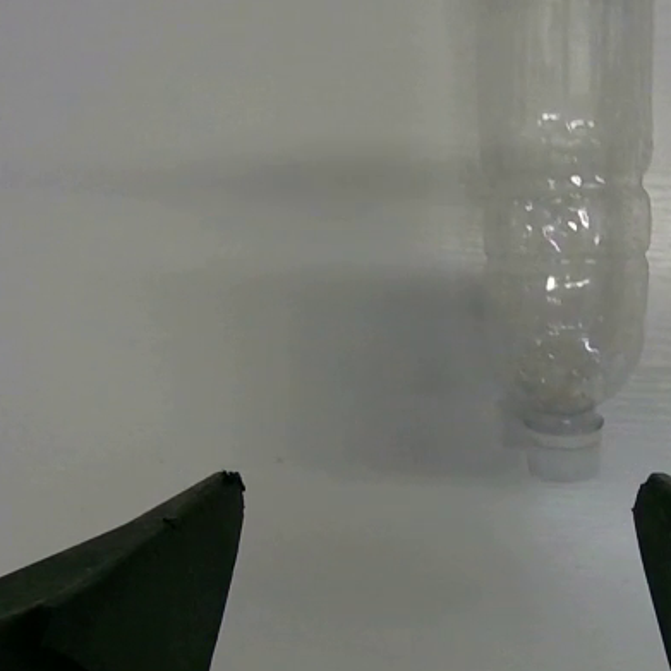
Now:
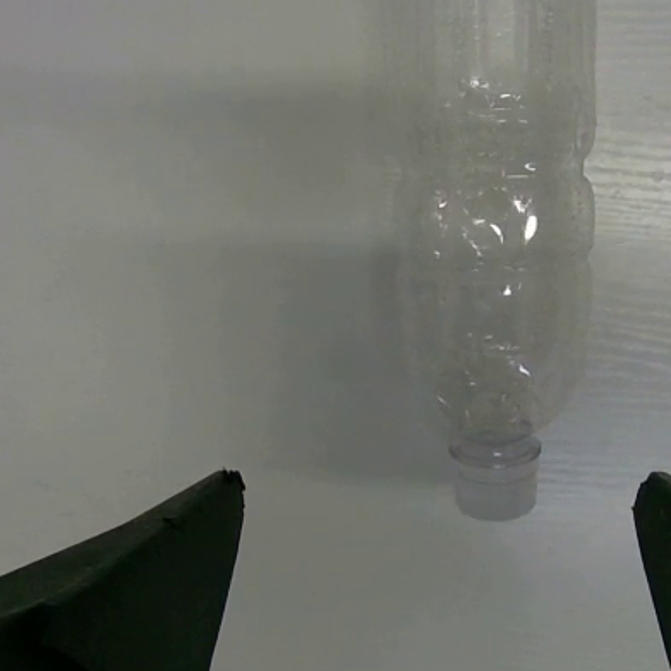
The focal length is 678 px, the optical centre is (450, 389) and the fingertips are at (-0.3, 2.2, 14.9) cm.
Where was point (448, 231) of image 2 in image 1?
[530, 231]
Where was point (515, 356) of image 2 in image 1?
[584, 334]
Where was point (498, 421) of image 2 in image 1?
[569, 393]
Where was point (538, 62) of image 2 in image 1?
[607, 96]
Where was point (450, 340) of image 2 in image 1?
[530, 322]
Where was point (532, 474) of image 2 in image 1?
[597, 443]
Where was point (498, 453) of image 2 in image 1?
[567, 421]
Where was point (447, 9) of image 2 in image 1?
[533, 59]
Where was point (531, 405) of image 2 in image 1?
[597, 377]
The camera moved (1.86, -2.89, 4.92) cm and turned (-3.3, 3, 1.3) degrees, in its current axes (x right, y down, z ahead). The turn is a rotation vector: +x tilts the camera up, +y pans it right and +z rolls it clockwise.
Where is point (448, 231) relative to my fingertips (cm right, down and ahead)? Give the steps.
Same point in image 1: (530, 231)
Lens distortion: small
With the camera's turn undone = (530, 231) rotated by (3.3, -3, -1.3) degrees = (491, 189)
Disparity in x = 491 − 448 = 43 px
Pixels from centre = 491 − 450 = 41 px
Depth = (focal length × move right − pixels from centre × move ahead) / disparity = (678 × 1.86 − 41 × 4.92) / 43 = (1261.08 − 201.72) / 43 = 1059.36 / 43 = 24.6 cm
Right of the camera = (x − centre x) × depth / focal length = (448 − 450) × 24.6 / 678 = -0.1 cm
Down from the camera = (y − centre y) × depth / focal length = (231 − 389) × 24.6 / 678 = -5.7 cm
From the fingertips = (right, down, depth) − fingertips = (-0.1, -5.7, 24.6) − (-0.3, 2.2, 14.9) = (0.2, -7.9, 9.7) cm
Between the fingers? no
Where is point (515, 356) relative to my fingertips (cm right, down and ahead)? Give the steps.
Same point in image 1: (584, 334)
Lens distortion: small
With the camera's turn undone = (584, 334) rotated by (3.3, -3, -1.3) degrees = (546, 292)
Disparity in y = 292 − 356 = -64 px
Pixels from centre = 292 − 389 = -97 px
Depth = (focal length × move down − pixels from centre × move ahead) / disparity = (678 × (-2.89) − (-97) × 4.92) / (-64) = (-1959.42 − (-477.24)) / (-64) = -1482.18 / (-64) = 23.2 cm
Right of the camera = (x − centre x) × depth / focal length = (515 − 450) × 23.2 / 678 = 2.2 cm
Down from the camera = (y − centre y) × depth / focal length = (356 − 389) × 23.2 / 678 = -1.1 cm
From the fingertips = (right, down, depth) − fingertips = (2.2, -1.1, 23.2) − (-0.3, 2.2, 14.9) = (2.5, -3.3, 8.3) cm
Between the fingers? no
